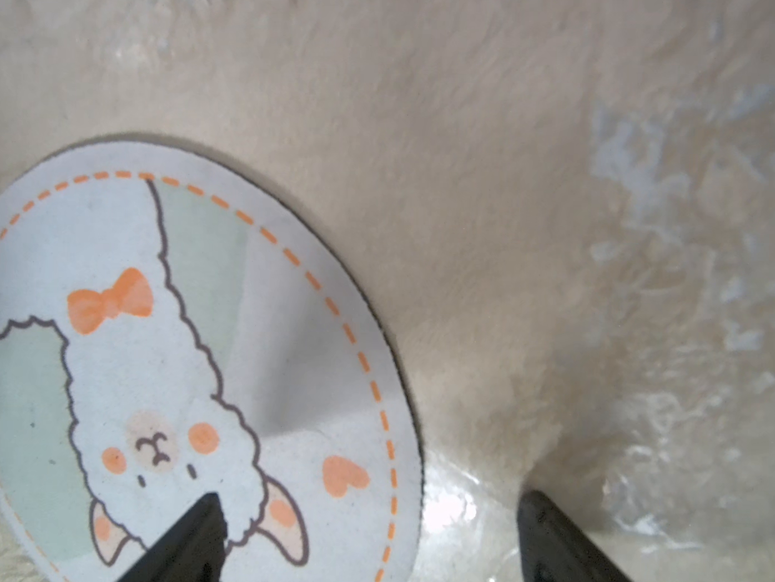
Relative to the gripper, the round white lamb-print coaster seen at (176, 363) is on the left.
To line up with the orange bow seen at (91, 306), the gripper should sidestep left.
